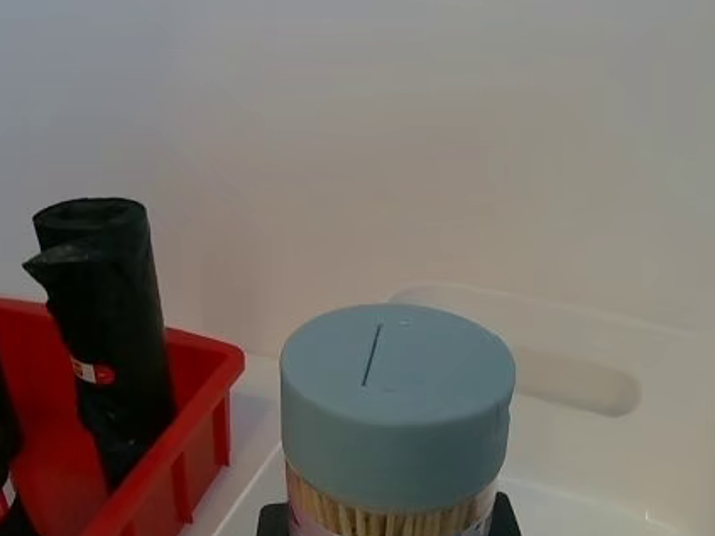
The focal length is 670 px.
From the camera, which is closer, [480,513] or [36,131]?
[480,513]

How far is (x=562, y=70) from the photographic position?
1.152ft

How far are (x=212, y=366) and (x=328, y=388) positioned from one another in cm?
27.3

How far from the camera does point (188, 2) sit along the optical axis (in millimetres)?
396

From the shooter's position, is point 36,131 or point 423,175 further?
point 36,131

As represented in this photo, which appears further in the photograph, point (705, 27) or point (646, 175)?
point (646, 175)

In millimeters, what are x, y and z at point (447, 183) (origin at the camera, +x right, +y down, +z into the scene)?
(53, -49, 396)

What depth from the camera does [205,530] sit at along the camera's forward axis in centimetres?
34.2

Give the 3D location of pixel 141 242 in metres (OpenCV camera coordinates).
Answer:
(-0.094, -0.011, 0.293)

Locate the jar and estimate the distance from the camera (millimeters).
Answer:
(392, 437), 106 millimeters

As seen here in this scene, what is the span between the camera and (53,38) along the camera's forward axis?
432 mm

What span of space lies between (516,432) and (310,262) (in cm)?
17.4

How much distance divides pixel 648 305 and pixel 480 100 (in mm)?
156

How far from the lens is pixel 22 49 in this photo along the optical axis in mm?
442

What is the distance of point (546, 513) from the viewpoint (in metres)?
0.354

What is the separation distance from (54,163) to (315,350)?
41.2cm

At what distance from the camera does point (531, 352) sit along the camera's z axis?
35.3 centimetres

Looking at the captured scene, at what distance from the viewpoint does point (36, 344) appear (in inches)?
15.97
